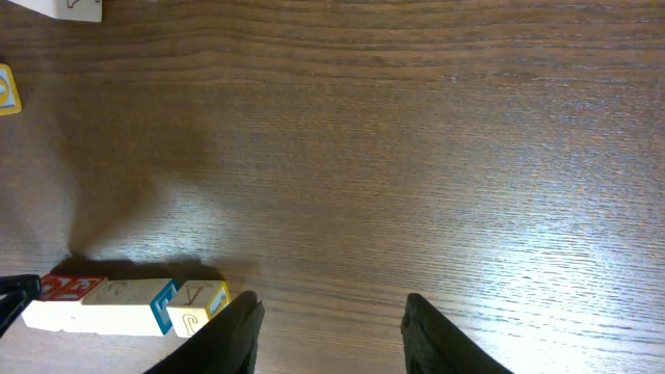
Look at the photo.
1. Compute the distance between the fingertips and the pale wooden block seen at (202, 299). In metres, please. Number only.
0.169
